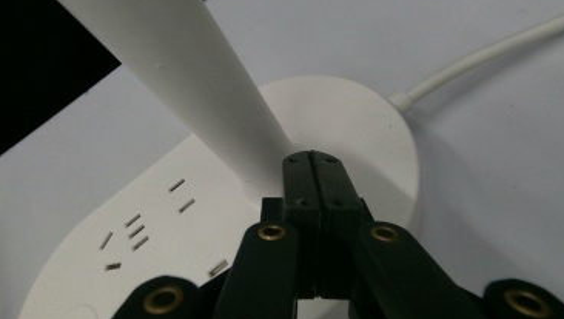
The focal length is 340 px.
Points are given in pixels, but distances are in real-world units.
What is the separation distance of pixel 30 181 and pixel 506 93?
307mm

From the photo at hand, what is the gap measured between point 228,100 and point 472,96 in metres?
0.119

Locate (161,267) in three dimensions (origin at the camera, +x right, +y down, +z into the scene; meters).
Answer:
(-0.046, 0.041, 0.127)

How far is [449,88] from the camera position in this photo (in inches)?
6.15

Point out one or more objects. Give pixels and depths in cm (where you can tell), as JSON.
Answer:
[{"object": "white cord", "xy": [490, 50]}, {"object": "post", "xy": [182, 70], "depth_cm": 7.3}]

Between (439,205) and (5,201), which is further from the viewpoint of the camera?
(5,201)

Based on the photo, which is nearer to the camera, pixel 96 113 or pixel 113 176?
pixel 113 176

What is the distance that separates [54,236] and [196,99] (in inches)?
7.28

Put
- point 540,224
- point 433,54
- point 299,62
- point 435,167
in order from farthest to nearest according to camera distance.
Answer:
point 299,62 > point 433,54 > point 435,167 > point 540,224

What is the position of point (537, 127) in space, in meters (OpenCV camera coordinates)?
(0.101, -0.013, 0.133)

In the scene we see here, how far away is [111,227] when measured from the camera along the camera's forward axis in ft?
0.483

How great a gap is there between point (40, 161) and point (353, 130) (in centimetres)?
25.0

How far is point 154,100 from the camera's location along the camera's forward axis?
240mm

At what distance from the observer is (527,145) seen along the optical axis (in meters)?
0.131

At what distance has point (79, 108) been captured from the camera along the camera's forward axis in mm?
275

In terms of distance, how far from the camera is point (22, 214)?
0.752 feet

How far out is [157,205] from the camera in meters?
0.143

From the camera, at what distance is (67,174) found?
23.3 cm
